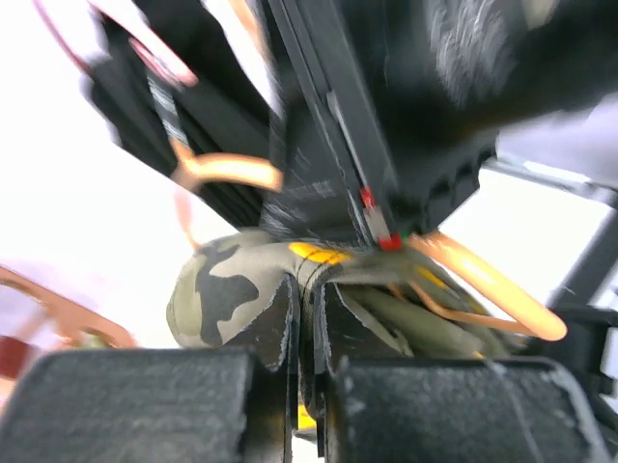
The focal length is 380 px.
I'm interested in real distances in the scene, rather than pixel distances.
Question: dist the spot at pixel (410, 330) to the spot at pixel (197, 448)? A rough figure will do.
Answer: ~13 centimeters.

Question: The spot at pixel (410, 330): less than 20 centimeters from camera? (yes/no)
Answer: Yes.

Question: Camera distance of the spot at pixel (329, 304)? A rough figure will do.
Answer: ~11 centimeters.

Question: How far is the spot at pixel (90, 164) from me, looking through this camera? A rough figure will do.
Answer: ~72 centimeters.

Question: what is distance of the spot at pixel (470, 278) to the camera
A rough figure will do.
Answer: ~13 centimeters.

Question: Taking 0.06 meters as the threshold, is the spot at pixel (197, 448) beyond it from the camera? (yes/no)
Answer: No.

